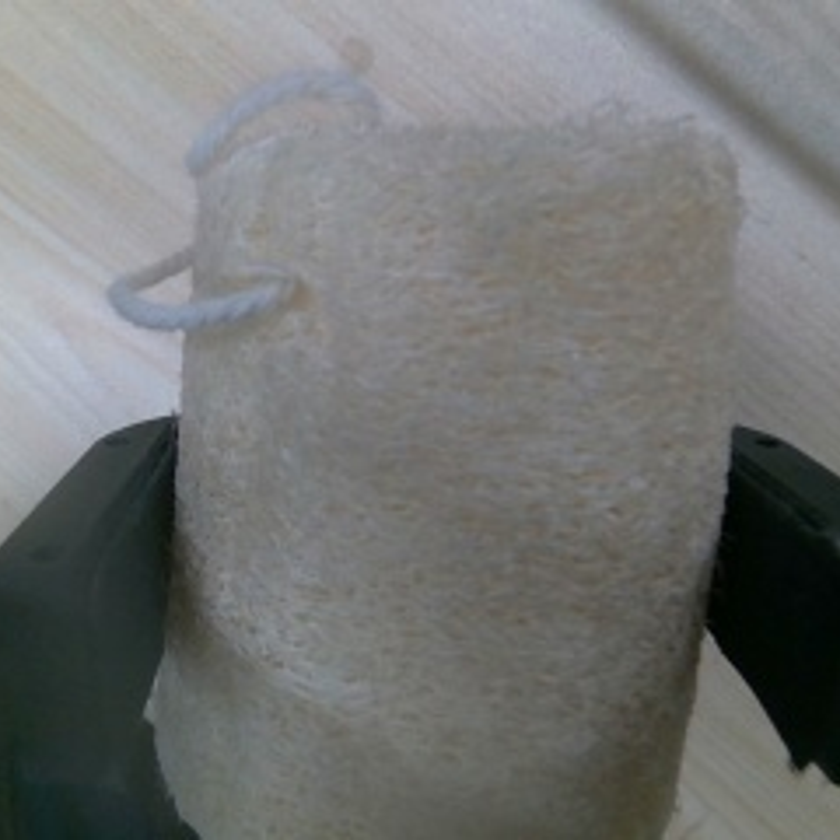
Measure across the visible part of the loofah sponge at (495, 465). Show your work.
Physical size ≈ 5.4 cm
Edge pixels: (179, 450), (721, 477)
Size in the image = √((721 − 179)² + (477 − 450)²) = 543 px
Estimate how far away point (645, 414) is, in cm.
6.7
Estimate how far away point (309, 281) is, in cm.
6.7
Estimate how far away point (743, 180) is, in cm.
12.4
